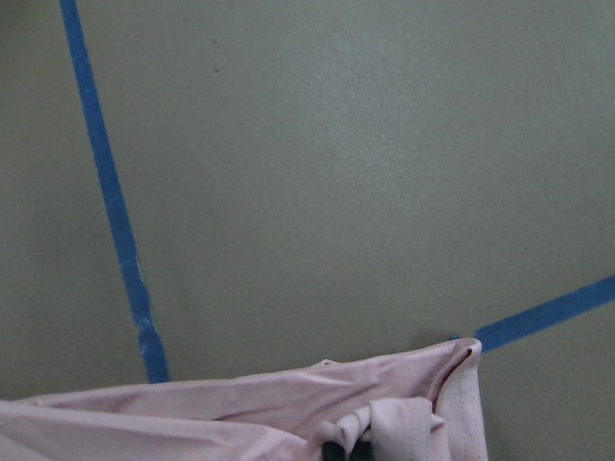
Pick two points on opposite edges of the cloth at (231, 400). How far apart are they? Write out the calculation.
Real span ~ 20.0 cm
Endpoints: (22, 400), (479, 400)
Span in pixels = 479 - 22 = 457 px
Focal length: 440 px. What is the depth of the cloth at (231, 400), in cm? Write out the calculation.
Depth = focal length * real span / span in pixels = 440 * 20.0 / 457 = 19.3 cm
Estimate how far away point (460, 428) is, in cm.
17.7
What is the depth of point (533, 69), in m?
0.241
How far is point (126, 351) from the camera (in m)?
0.205
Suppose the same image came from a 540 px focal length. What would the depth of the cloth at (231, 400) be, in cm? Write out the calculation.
Depth = focal length * real span / span in pixels = 540 * 20.0 / 457 = 23.6 cm
